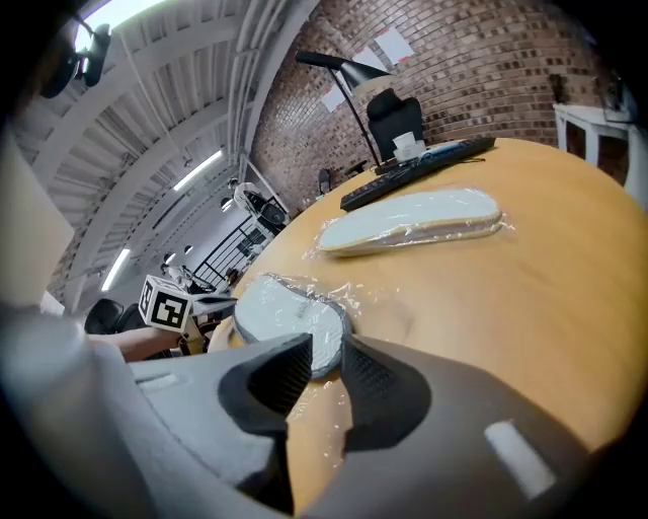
Along the viewing direction, how far away is the spot at pixel (224, 161)? Tell me briefly. -> Roughly 3.691 metres from the viewpoint.
Estimate depth: the flat grey-rimmed slipper located at (285, 309). Tell me briefly. -> I'd estimate 0.185 metres.
How far away from the viewer does the black keyboard located at (415, 171) sit? Tell me briefly. -> The camera is 0.284 metres from the black keyboard located at (415, 171).
